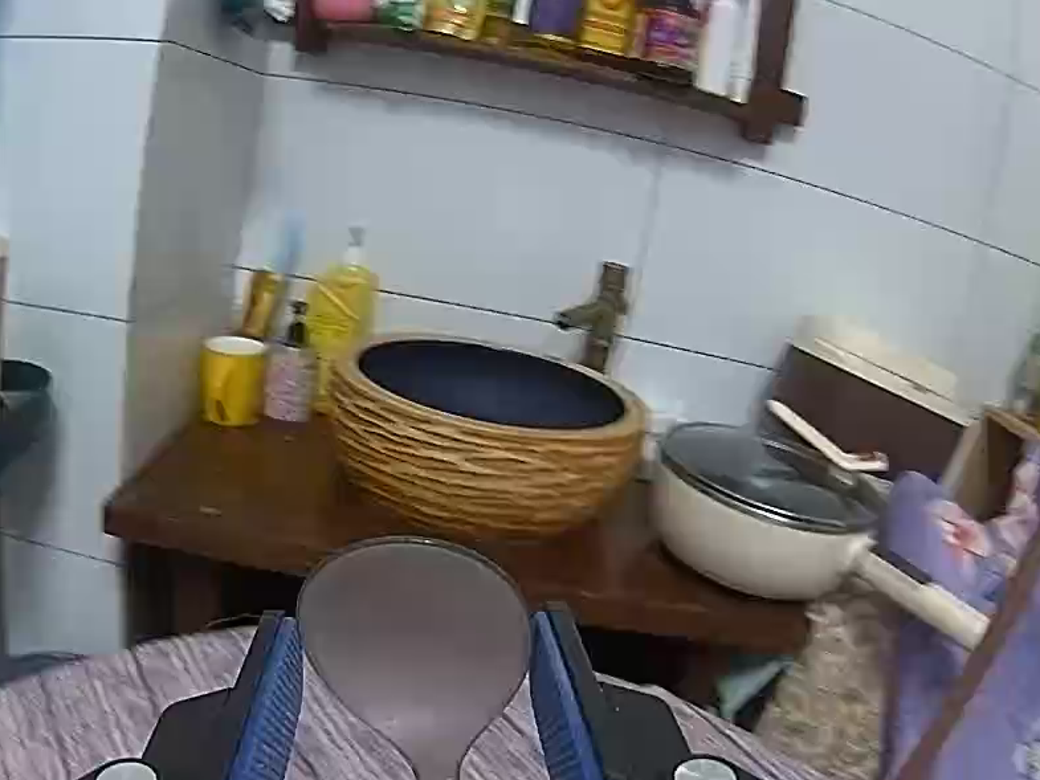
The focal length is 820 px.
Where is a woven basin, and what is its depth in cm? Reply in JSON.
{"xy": [474, 436], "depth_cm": 80.4}
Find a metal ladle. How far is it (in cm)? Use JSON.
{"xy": [415, 633], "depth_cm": 12.4}
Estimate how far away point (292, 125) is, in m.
1.130
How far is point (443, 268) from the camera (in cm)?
118.2
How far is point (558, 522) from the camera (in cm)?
86.9
